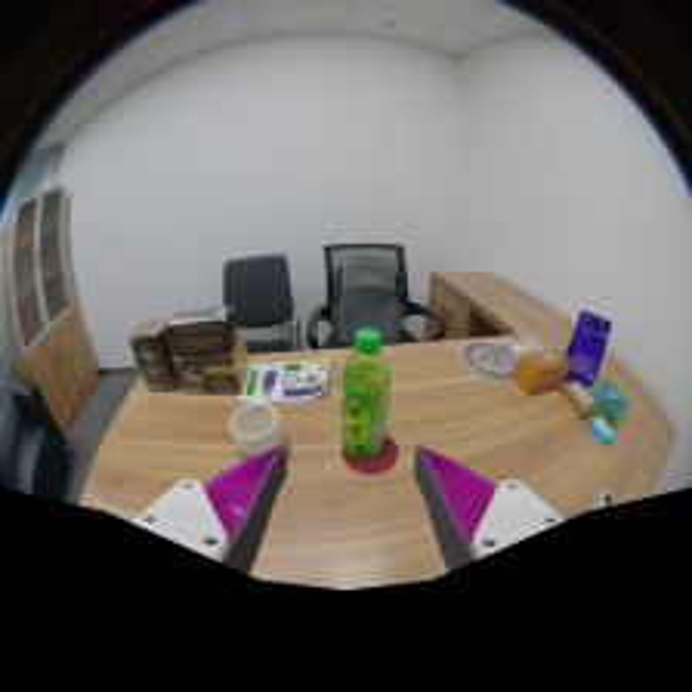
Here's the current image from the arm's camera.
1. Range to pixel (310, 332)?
Pixel (310, 332) sits about 1.153 metres away.
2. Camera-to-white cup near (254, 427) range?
Approximately 0.400 metres.
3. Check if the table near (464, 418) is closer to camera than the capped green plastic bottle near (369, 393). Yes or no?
No
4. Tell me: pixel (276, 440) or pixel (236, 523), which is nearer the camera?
That's pixel (236, 523).
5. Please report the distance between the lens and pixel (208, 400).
Roughly 0.502 metres.
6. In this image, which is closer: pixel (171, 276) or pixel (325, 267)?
Should be pixel (325, 267).
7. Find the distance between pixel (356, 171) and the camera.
Close to 1.391 metres.
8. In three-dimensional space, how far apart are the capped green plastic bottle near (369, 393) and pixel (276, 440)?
Around 0.149 metres.
